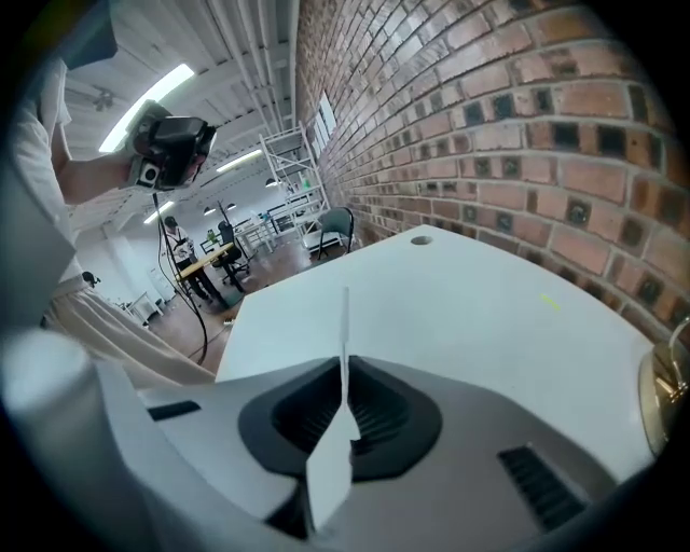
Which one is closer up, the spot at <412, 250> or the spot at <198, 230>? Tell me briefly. The spot at <412, 250>, I think.
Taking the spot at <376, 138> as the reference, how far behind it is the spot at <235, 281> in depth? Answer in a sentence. The spot at <235, 281> sits 1.90m further back.
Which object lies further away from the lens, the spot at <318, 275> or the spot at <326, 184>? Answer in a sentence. The spot at <326, 184> is the farther one.
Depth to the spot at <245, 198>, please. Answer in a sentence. The spot at <245, 198> sits about 4.10m away.
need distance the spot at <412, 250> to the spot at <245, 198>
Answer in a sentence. It comes to 5.27m.
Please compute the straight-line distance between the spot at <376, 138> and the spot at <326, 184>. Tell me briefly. Straight line: 1.72m.
